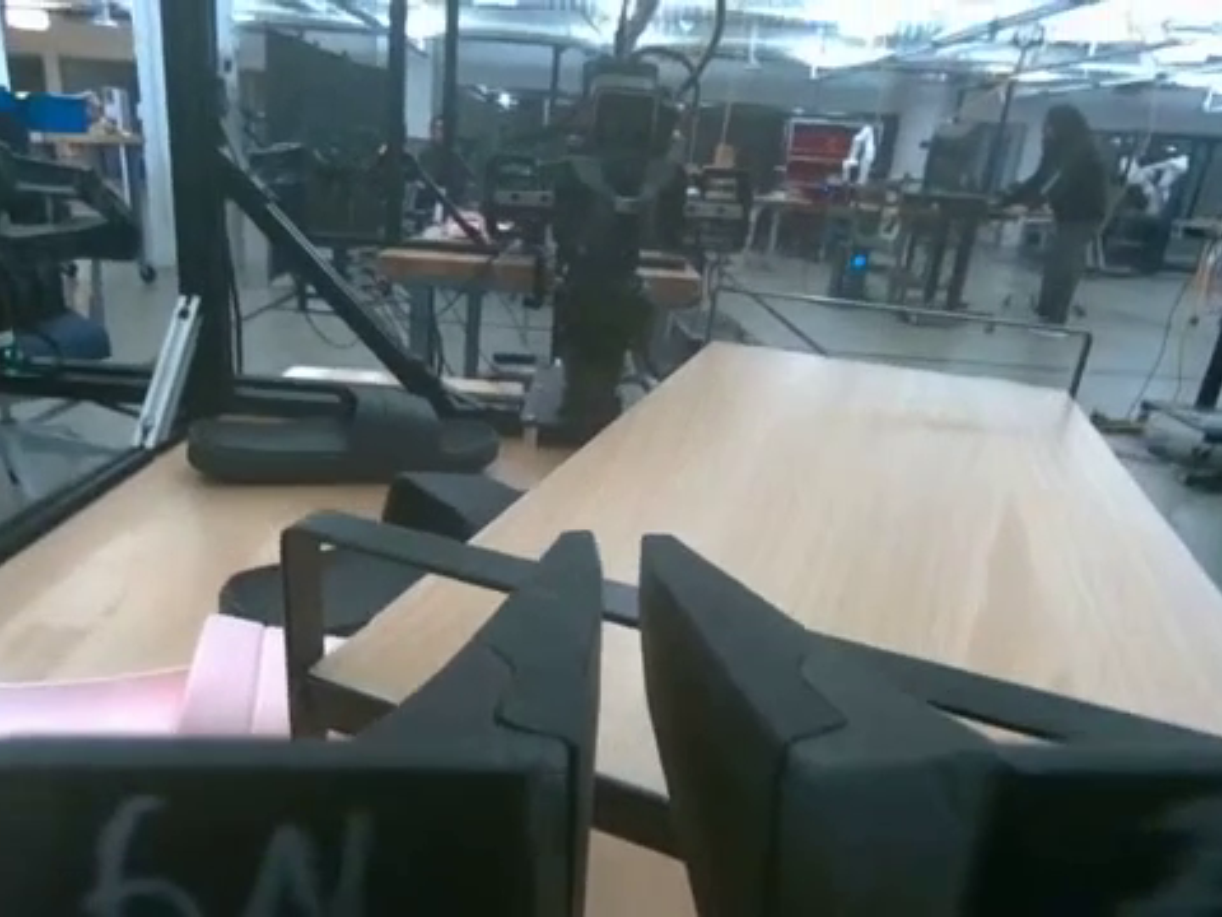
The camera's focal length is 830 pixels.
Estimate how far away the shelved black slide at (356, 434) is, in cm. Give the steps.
Actual span ≈ 23.3 cm
Edges: (189, 434), (495, 434)
Span in the image = 495 - 189 = 306 px
Depth = focal length × actual span / span in the image = 830 × 23.3 / 306 = 63.2 cm
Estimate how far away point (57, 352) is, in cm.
83.2
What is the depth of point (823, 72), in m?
3.77
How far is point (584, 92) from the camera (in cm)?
61.6
